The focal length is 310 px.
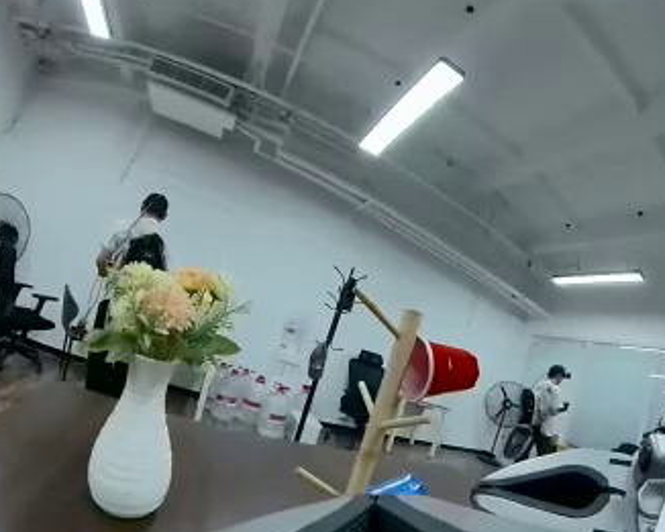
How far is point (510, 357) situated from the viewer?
4.51 meters

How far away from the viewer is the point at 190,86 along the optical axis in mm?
2720

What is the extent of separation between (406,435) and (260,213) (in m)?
3.43

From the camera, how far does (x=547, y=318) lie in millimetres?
4481

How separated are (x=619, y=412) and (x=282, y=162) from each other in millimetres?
5152

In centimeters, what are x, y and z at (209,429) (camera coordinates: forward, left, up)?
(63.8, 30.1, -36.8)

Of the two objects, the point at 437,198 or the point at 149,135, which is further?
the point at 437,198

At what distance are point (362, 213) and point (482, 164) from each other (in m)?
1.59

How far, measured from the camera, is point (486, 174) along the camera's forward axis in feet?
11.90

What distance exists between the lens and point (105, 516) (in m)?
0.24

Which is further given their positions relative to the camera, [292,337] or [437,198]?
[437,198]

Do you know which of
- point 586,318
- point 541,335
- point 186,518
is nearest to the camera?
point 186,518

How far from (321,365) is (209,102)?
2.68 m

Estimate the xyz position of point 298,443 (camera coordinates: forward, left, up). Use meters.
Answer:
(0.720, 0.098, -0.459)

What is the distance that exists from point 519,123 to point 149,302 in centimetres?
354.0

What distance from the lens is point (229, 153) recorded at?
11.744 feet

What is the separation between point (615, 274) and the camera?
269.6cm

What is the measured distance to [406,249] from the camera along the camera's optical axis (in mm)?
4142

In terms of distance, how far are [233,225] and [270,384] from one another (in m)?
1.78

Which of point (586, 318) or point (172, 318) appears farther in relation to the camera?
point (586, 318)

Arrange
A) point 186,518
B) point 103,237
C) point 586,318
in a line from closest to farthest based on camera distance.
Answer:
point 186,518, point 103,237, point 586,318

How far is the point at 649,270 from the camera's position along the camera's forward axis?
3.21 metres

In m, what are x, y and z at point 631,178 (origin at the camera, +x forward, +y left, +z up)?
(2.487, -3.088, 1.144)
